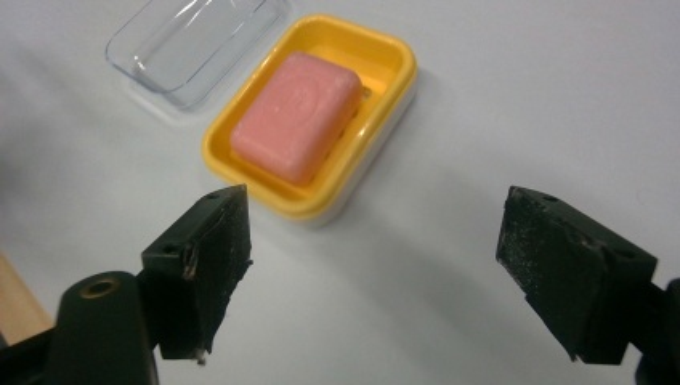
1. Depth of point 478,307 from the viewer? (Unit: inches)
7.3 in
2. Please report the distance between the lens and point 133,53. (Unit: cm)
30.8 cm
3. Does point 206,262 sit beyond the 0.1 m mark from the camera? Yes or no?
No
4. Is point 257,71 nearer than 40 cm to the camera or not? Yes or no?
Yes
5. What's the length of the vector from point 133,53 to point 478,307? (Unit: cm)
34.0 cm
